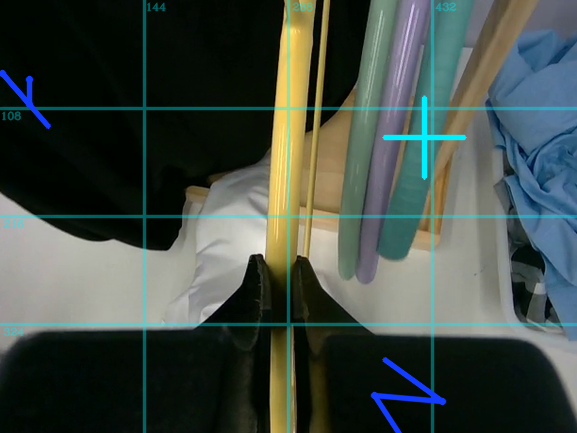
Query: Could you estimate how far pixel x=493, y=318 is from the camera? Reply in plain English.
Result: 52.1 cm.
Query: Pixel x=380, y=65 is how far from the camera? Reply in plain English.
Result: Looks like 15.0 cm.
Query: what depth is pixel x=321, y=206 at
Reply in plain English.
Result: That's 61.0 cm.
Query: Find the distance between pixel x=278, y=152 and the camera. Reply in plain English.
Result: Estimated at 12.7 cm.
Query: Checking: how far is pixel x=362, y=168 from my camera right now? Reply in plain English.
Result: Estimated at 16.6 cm.
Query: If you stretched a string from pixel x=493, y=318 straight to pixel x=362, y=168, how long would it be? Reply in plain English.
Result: 47.0 cm or so.
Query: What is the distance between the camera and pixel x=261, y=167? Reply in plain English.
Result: Looks like 60.5 cm.
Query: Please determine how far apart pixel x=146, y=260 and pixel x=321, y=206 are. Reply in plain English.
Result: Straight line: 31.9 cm.
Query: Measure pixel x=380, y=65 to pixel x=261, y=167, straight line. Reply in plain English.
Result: Roughly 46.3 cm.
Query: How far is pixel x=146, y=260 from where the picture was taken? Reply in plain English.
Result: Its depth is about 64.2 cm.
